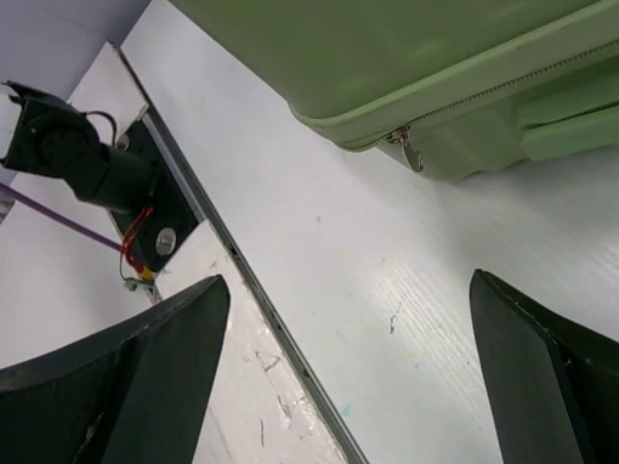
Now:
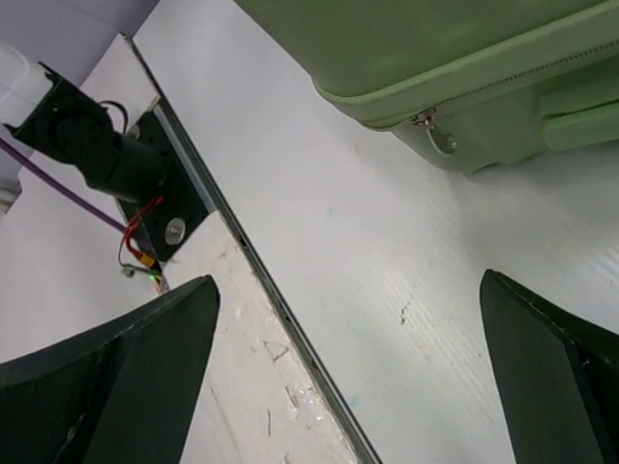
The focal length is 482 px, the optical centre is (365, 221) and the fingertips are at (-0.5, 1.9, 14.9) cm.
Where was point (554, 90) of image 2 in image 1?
[530, 100]
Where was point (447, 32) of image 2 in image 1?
[412, 52]
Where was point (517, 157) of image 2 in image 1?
[502, 164]
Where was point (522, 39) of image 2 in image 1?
[491, 56]
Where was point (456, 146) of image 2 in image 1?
[425, 163]
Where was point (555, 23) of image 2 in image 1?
[520, 38]
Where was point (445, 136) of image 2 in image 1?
[415, 153]
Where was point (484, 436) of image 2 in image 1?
[475, 444]
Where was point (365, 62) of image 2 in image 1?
[335, 84]
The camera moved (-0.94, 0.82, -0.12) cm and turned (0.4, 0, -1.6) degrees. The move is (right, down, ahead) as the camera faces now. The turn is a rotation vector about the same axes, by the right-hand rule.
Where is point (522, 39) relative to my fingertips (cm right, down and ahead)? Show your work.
Match in image 1: (491, 56)
Lens distortion: small
Without the rotation = (491, 56) rotated by (-0.4, 0, 1.6) degrees = (495, 63)
Parallax in x = 495 − 522 = -27 px
Pixels from centre = 495 − 365 = 130 px
Depth = (focal length × move right − pixels from centre × move ahead) ÷ parallax = (482 × (-0.94) − 130 × (-0.12)) ÷ (-27) = (-453.08 − (-15.6)) ÷ (-27) = -437.48 ÷ (-27) = 16.2 cm
Right of the camera = (x − centre x) × depth ÷ focal length = (522 − 365) × 16.2 ÷ 482 = 5.3 cm
Down from the camera = (y − centre y) × depth ÷ focal length = (39 − 221) × 16.2 ÷ 482 = -6.1 cm
From the fingertips = (right, down, depth) − fingertips = (5.3, -6.1, 16.2) − (-0.5, 1.9, 14.9) = (5.8, -8.0, 1.3) cm
Between the fingers? no
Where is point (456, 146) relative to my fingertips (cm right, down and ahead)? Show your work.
Match in image 1: (425, 163)
Lens distortion: too large to triangulate
Depth by eye ≈ 25.7 cm
Right of the camera = (x − centre x) × depth ÷ focal length = (456 − 365) × 25.7 ÷ 482 = 4.9 cm
Down from the camera = (y − centre y) × depth ÷ focal length = (146 − 221) × 25.7 ÷ 482 = -4.0 cm
From the fingertips = (right, down, depth) − fingertips = (4.9, -4.0, 25.7) − (-0.5, 1.9, 14.9) = (5.4, -5.9, 10.8) cm
Between the fingers? no
